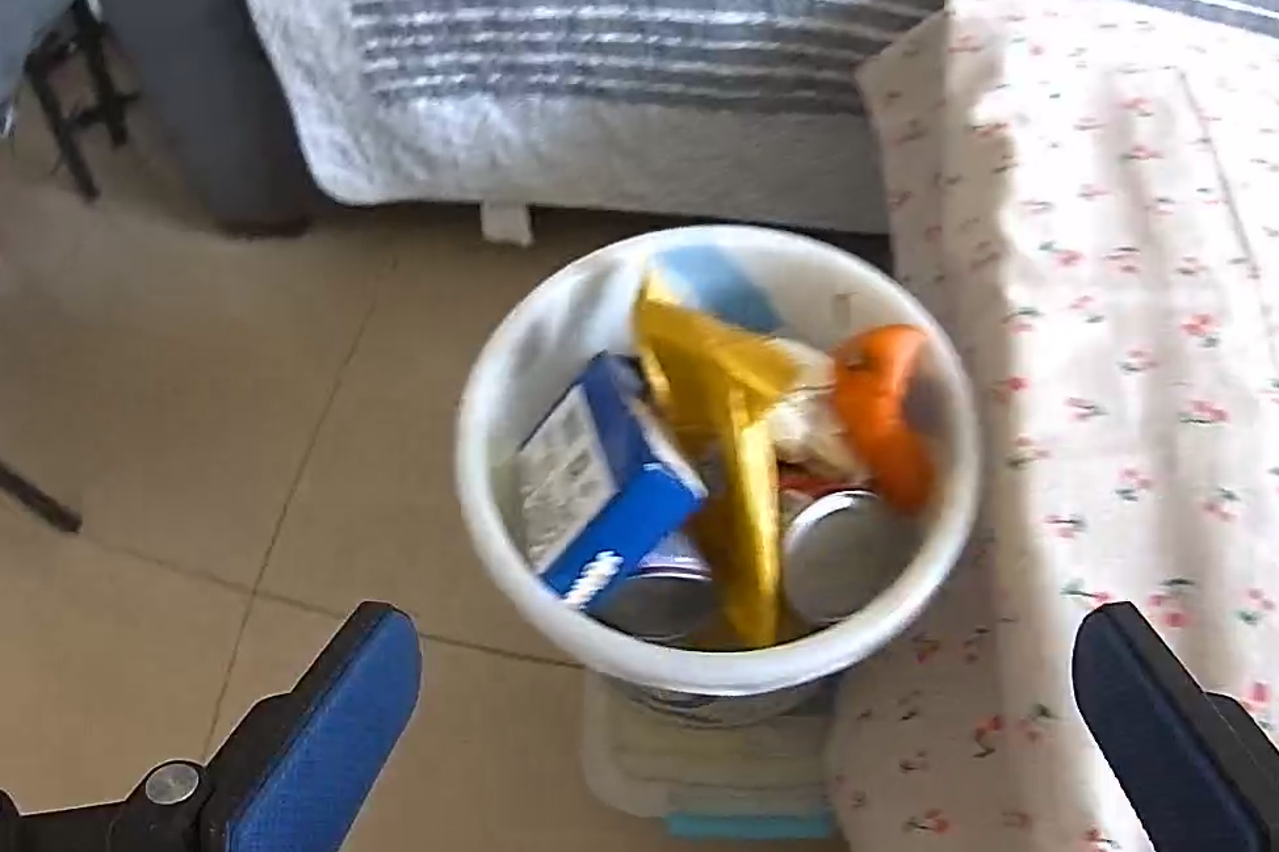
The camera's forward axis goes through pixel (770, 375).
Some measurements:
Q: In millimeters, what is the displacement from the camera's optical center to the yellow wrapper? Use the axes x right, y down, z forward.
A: [-12, -2, 253]
